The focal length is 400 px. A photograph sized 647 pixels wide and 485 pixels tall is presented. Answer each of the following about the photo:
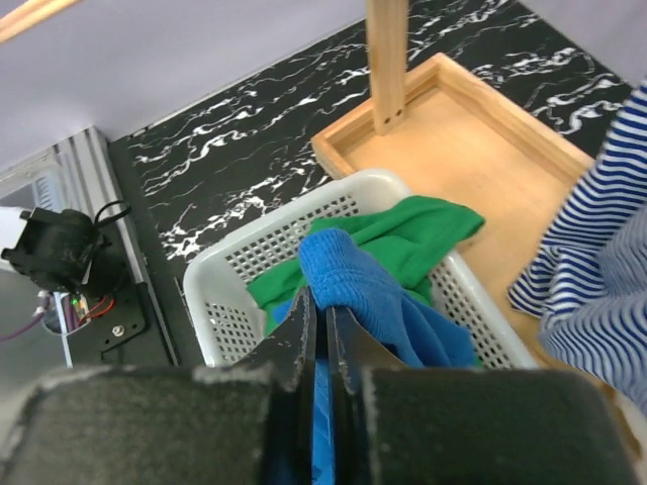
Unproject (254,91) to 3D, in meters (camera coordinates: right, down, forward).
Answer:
(-0.125, -0.266, 0.675)

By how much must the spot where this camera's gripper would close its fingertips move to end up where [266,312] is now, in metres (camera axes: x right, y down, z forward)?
(-0.071, 0.059, 0.321)

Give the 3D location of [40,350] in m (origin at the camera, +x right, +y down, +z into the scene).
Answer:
(-0.391, 0.141, 0.533)

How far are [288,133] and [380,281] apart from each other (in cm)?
52.0

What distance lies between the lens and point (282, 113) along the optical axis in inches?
25.30

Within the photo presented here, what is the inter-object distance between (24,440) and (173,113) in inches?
29.22

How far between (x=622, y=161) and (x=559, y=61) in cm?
34.8

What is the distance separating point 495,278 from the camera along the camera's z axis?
18.65 inches

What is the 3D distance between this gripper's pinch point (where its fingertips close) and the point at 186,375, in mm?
116

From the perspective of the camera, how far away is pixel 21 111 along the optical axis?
62.6 centimetres

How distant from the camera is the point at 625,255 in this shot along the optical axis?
0.32 m

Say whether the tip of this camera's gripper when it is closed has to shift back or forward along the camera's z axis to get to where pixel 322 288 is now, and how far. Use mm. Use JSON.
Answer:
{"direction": "back", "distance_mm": 25}

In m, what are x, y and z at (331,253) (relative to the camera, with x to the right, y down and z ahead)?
(0.001, 0.002, 0.133)

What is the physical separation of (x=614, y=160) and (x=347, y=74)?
435mm

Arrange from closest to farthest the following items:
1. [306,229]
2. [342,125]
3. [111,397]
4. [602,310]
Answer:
[111,397], [602,310], [306,229], [342,125]

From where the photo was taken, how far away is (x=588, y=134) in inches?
21.34

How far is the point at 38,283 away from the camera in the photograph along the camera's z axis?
44.3cm

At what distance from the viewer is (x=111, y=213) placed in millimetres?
604

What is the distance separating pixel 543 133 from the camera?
0.50m

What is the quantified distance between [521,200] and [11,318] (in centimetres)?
72.4

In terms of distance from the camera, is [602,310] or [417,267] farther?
[417,267]

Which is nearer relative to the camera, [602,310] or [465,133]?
[602,310]

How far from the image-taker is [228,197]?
23.25 inches

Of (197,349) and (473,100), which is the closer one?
(197,349)

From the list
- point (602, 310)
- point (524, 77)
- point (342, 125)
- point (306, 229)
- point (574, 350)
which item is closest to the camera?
point (602, 310)

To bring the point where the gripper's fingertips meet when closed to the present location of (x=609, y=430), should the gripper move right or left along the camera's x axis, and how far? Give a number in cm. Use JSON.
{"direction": "right", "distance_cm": 2.4}

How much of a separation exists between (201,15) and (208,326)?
0.51 m
